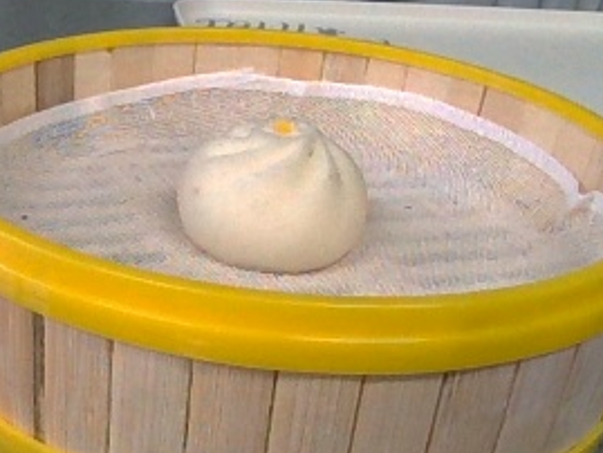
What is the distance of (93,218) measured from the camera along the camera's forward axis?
28.2cm

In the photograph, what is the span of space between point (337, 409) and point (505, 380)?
3.7 centimetres

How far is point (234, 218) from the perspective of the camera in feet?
0.85

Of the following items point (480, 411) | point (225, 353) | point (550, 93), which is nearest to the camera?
point (225, 353)

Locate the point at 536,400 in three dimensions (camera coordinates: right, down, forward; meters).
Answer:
(0.051, 0.039, 0.207)

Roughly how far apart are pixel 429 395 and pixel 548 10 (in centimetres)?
63.2

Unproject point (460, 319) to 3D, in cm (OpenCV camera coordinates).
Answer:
(3.1, 1.9, 18.5)

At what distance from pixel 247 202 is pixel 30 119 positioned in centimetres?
10.6

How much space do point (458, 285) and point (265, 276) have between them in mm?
57

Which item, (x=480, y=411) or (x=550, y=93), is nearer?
(x=480, y=411)

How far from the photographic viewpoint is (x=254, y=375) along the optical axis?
17.8 cm

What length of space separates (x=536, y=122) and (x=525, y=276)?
70 mm

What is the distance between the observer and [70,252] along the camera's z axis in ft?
0.60

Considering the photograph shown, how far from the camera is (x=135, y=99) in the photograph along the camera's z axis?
35.2cm

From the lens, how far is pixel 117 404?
187mm

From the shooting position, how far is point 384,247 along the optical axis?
291 mm

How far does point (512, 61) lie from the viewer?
669 mm

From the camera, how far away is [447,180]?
34.4 cm

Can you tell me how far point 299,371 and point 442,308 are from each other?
31 millimetres

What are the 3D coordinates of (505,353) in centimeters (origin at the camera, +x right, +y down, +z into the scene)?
(4.1, 2.6, 19.2)

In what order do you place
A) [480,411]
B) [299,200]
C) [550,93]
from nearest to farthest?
[480,411]
[299,200]
[550,93]
